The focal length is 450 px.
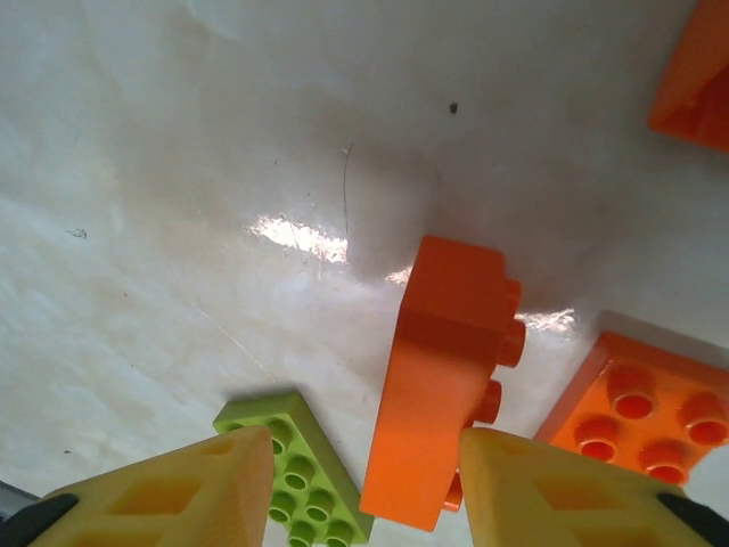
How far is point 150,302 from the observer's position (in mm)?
141

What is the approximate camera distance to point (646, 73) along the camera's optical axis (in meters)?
0.080

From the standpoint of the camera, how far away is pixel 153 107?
10.8cm

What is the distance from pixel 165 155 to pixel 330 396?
83 mm

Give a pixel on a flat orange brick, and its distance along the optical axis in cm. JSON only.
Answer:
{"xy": [644, 416], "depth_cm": 9.7}

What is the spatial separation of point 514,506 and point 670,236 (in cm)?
6.5

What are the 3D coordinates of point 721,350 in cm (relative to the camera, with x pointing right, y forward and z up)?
(8.1, 10.0, -1.6)

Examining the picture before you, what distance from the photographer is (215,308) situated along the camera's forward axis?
13.5 cm

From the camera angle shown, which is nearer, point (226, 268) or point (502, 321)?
point (502, 321)

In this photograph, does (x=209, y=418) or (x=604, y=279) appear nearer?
(x=604, y=279)

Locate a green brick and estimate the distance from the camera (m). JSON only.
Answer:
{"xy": [299, 467], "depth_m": 0.144}

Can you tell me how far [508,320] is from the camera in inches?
3.45

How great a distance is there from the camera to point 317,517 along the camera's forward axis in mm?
153

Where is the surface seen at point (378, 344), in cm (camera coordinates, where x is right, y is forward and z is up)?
(0.4, 12.5, -1.8)

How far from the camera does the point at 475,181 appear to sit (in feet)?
0.318

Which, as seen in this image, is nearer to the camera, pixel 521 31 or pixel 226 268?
pixel 521 31

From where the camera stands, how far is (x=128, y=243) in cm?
13.2

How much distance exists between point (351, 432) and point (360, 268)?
6.1cm

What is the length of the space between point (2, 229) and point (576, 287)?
0.561ft
